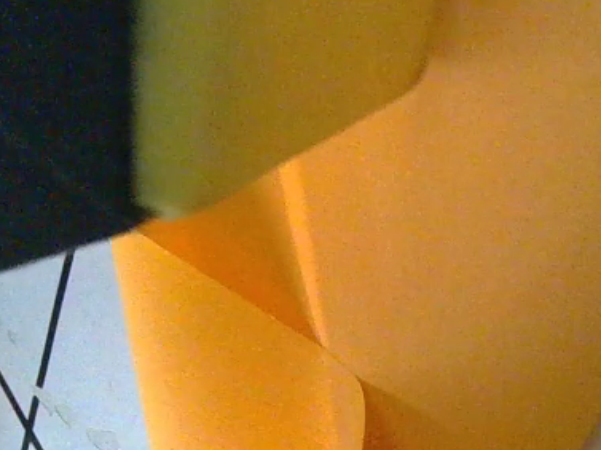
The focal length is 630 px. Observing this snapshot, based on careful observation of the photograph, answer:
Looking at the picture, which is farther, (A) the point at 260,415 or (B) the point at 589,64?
(A) the point at 260,415

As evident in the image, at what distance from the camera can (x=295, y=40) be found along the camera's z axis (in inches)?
2.05

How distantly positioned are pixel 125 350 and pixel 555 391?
10.1cm

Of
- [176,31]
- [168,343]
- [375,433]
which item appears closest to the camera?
[176,31]

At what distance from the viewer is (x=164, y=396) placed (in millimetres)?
129

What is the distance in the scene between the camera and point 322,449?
97mm

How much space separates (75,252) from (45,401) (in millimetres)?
47

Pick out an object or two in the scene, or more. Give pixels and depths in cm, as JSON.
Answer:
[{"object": "sheet", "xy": [533, 219], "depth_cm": 7.3}]

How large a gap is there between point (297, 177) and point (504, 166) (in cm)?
3.5

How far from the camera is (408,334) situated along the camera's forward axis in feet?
0.281

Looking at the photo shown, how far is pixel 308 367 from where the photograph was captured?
0.098 meters

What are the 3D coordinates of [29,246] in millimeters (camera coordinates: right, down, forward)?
(-19, 2, 46)

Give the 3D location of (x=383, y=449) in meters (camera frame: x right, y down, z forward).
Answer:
(0.012, 0.033, 0.089)

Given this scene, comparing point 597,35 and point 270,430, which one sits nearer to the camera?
point 597,35

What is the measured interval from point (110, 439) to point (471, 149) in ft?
0.375

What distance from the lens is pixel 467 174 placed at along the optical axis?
7.9 centimetres

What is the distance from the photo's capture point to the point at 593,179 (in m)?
0.068

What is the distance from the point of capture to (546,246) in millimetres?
72
